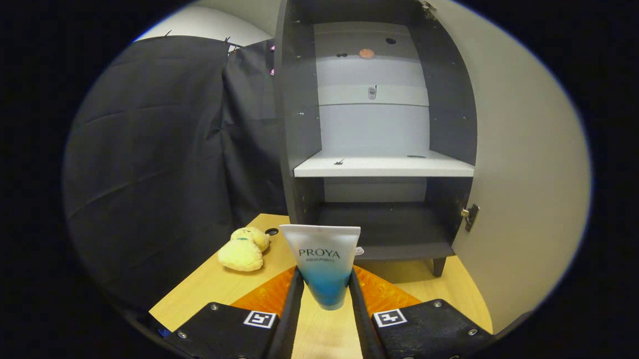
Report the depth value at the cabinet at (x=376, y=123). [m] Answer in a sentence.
From the viewpoint of this photo, the cabinet at (x=376, y=123) is 0.508 metres away.
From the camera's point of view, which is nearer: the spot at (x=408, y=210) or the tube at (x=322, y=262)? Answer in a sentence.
Checking the spot at (x=408, y=210) against the tube at (x=322, y=262), the one with less depth is the tube at (x=322, y=262).
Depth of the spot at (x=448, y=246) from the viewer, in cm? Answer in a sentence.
Seen from the camera, the spot at (x=448, y=246) lies at a depth of 30.1 centimetres.
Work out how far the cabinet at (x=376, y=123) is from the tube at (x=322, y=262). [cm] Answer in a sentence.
The distance from the cabinet at (x=376, y=123) to the tube at (x=322, y=262) is 50.5 centimetres.
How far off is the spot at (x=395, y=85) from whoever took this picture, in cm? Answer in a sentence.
Along the camera's viewing axis, the spot at (x=395, y=85) is 45.7 centimetres out.
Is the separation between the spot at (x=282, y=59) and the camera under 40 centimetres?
yes
